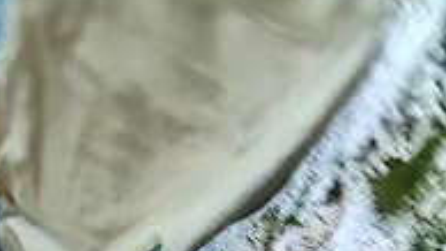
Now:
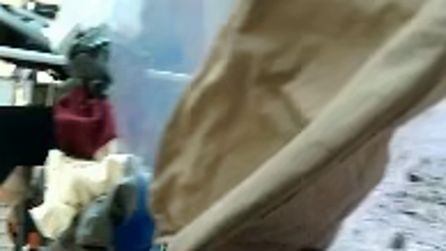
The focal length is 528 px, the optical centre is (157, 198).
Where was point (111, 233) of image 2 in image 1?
out of view
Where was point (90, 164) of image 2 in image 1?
out of view
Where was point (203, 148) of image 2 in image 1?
[23, 130]
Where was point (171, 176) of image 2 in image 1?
[2, 165]
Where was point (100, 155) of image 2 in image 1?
out of view
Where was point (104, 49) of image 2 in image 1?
out of view
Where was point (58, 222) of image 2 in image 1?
out of view
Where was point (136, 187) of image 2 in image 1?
out of view
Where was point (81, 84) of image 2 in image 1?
out of view
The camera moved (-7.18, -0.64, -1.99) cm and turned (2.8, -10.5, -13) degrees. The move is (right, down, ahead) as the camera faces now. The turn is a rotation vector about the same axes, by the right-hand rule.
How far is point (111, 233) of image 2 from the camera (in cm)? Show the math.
Match in image 1: out of view, so can't triangulate
Depth by eye: about 90.5 cm
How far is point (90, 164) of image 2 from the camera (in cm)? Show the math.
Match in image 1: out of view, so can't triangulate
Depth by eye: about 100.8 cm
